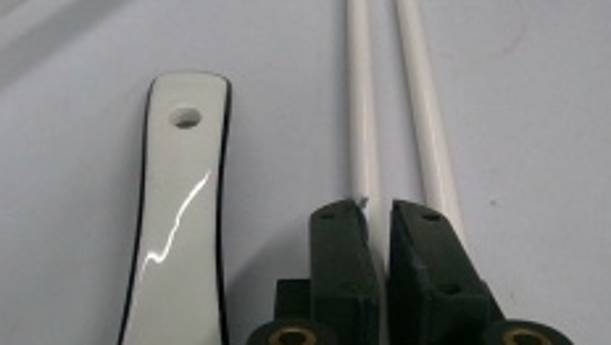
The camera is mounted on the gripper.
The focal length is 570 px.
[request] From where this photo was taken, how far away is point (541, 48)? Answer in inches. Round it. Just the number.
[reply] 6
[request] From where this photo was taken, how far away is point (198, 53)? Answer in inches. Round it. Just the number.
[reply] 5
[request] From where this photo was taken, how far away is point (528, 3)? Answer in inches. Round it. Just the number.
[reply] 6
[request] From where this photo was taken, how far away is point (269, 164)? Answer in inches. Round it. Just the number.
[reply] 5
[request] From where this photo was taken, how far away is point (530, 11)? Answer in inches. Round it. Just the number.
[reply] 6
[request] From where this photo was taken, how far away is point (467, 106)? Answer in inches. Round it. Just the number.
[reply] 5
